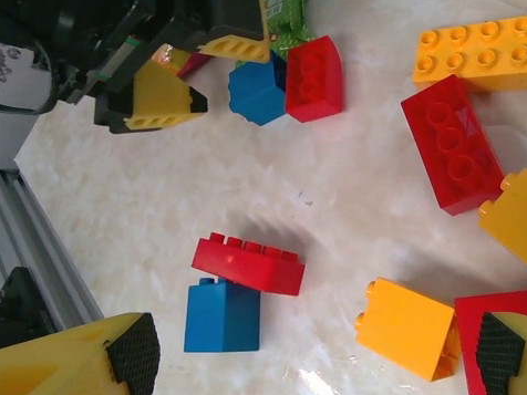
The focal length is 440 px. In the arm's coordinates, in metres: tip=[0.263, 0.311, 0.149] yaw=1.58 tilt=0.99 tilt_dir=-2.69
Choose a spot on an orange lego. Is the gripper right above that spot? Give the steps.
Orange lego: pixel (405, 326)
Where the gripper would land: (463, 343)
Error right in the picture ≈ -0.024 m
Error up in the picture ≈ 0.007 m
Picture right, in the arm's axes = (cos(yaw), sin(yaw)) = (cos(1.58), sin(1.58)) = (-0.009, 1.000)
Picture up, in the arm's axes = (-sin(yaw), cos(yaw)) = (-1.000, -0.009)
Move = error right · picture right + error up · picture up = -0.024 · (-0.009, 1.000) + 0.007 · (-1.000, -0.009) = (-0.007, -0.024) m
Target = tip + move = (0.263, 0.311) + (-0.007, -0.024) = (0.256, 0.287) m
Distance to move = √((-0.007)² + (-0.024)²) = 0.025 m
Lined up (within 0.02 m)? 0.025 ≥ 0.02, so no
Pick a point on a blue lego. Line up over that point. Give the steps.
Blue lego: pixel (223, 315)
Where the gripper would land: (463, 343)
Error right in the picture ≈ -0.133 m
Error up in the picture ≈ 0.017 m
Picture right, in the arm's axes = (cos(yaw), sin(yaw)) = (cos(1.58), sin(1.58)) = (-0.009, 1.000)
Picture up, in the arm's axes = (-sin(yaw), cos(yaw)) = (-1.000, -0.009)
Move = error right · picture right + error up · picture up = -0.133 · (-0.009, 1.000) + 0.017 · (-1.000, -0.009) = (-0.016, -0.133) m
Target = tip + move = (0.263, 0.311) + (-0.016, -0.133) = (0.247, 0.178) m
Distance to move = √((-0.016)² + (-0.133)²) = 0.134 m
Lined up to begin with (within 0.02 m)? 0.134 ≥ 0.02, so no
